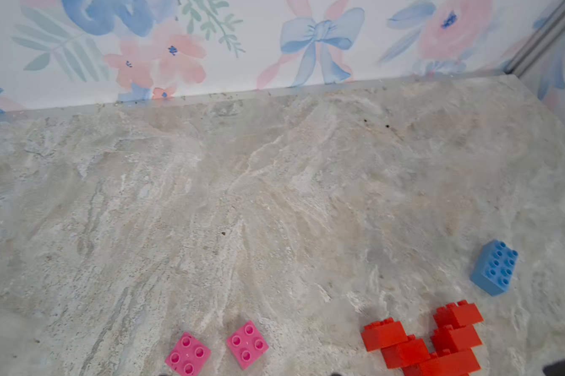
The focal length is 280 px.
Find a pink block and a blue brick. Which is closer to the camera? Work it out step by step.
Pink block: pixel (187, 359), depth ≈ 26.8 cm
Blue brick: pixel (494, 269), depth ≈ 35.6 cm
Depths: 26.8 < 35.6
Closer to the camera: pink block
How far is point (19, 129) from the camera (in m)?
0.393
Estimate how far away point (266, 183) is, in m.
0.398
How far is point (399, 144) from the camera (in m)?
0.468
